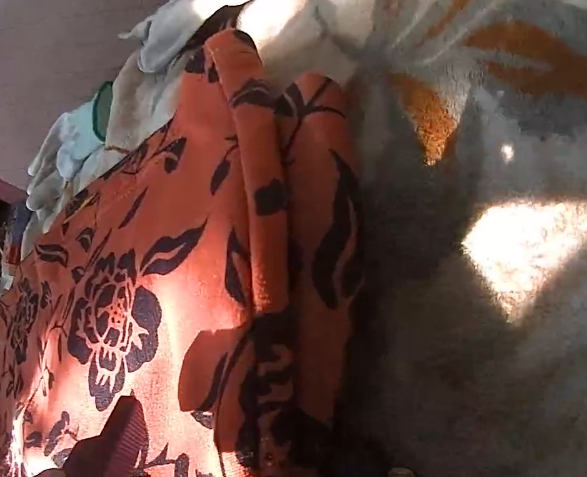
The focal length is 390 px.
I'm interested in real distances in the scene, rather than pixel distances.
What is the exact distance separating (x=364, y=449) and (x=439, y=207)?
7.0 centimetres

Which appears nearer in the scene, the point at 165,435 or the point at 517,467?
the point at 517,467

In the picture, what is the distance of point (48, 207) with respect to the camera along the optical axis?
0.356 meters

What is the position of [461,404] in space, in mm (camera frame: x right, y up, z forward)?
(46, -41, 87)

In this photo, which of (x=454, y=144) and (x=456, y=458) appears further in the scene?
(x=454, y=144)

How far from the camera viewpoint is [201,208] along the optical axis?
4.99 inches

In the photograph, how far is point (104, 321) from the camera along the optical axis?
163 millimetres

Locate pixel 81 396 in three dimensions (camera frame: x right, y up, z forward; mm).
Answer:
(-105, -78, 159)

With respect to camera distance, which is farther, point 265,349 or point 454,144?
point 454,144

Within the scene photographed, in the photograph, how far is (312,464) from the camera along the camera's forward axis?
80 millimetres

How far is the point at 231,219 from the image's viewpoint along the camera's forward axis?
109 millimetres

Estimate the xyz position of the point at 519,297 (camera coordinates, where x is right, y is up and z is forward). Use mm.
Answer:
(59, -12, 87)

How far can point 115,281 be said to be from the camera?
0.544ft

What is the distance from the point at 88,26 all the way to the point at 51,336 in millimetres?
275

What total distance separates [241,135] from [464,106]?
0.239ft

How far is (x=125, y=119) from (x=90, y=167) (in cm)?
6.7

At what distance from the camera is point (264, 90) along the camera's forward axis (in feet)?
0.434

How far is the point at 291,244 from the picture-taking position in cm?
10.5

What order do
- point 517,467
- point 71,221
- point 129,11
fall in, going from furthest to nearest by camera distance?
point 129,11 → point 71,221 → point 517,467

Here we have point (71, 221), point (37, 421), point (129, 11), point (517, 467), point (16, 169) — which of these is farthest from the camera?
point (16, 169)

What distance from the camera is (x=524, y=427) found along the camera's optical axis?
0.245 feet

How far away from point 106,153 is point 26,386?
0.633 ft

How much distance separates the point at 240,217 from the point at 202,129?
0.056 meters
